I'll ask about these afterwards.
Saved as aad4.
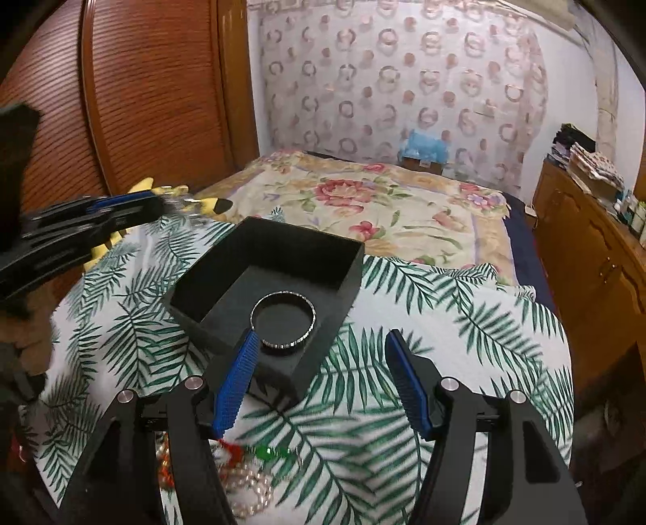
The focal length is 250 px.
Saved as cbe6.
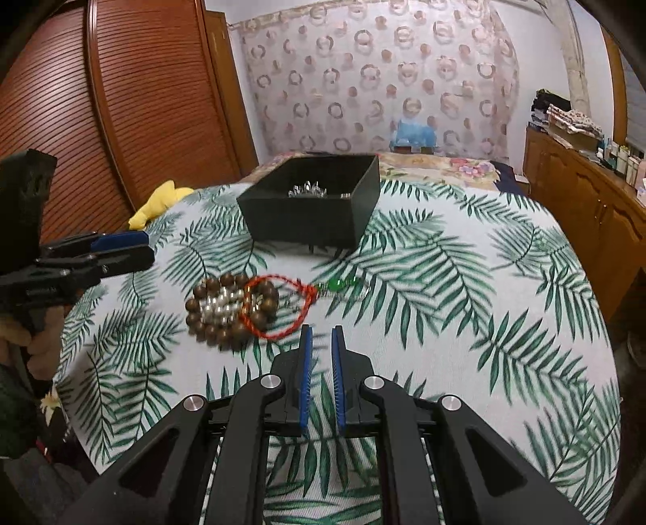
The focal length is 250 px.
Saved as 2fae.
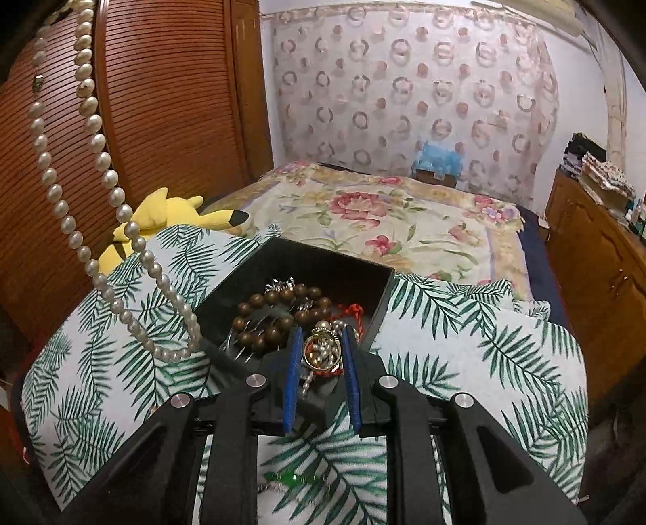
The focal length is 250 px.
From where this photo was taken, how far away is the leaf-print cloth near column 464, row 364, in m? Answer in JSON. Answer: {"answer_m": 0.185}
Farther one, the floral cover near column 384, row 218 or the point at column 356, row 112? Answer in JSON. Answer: {"answer": "point at column 356, row 112"}
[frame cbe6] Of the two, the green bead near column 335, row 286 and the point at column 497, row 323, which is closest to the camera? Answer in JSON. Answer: {"answer": "point at column 497, row 323"}
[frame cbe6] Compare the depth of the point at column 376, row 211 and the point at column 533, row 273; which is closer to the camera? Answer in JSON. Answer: {"answer": "point at column 533, row 273"}
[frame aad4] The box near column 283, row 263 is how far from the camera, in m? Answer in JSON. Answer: {"answer_m": 0.254}
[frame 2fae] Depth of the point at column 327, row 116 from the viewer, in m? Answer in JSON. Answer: {"answer_m": 1.781}
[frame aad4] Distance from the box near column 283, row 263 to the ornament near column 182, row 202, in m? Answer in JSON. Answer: {"answer_m": 0.123}
